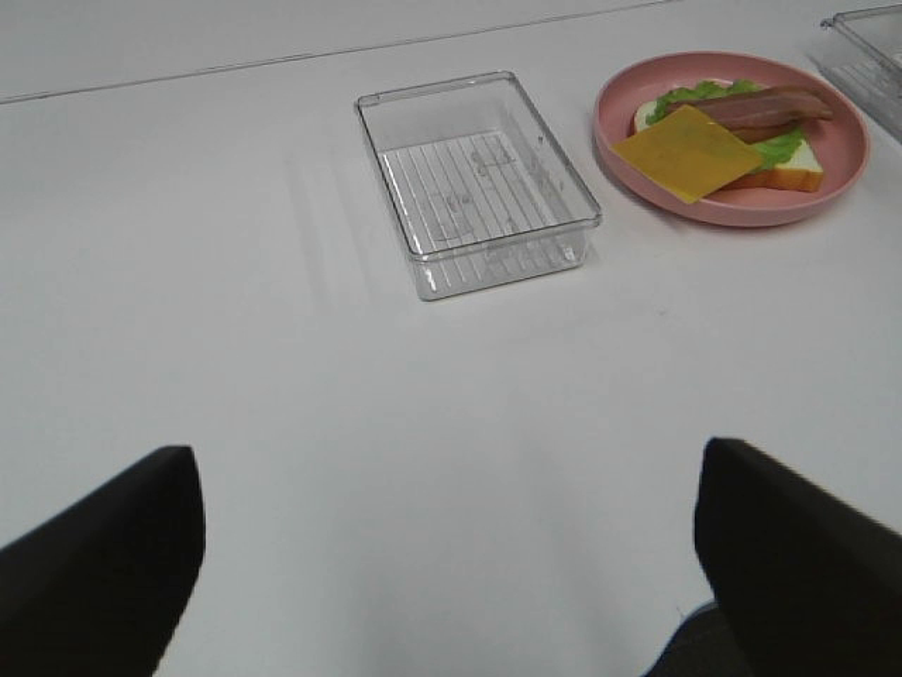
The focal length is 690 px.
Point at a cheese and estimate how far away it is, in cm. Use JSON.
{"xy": [687, 154], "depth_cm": 52.5}
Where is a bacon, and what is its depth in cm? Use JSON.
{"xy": [756, 116], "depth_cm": 53.8}
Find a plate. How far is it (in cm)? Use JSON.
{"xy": [840, 144], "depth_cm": 55.2}
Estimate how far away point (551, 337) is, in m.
0.454
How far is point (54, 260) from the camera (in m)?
0.505
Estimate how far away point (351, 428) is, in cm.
41.0
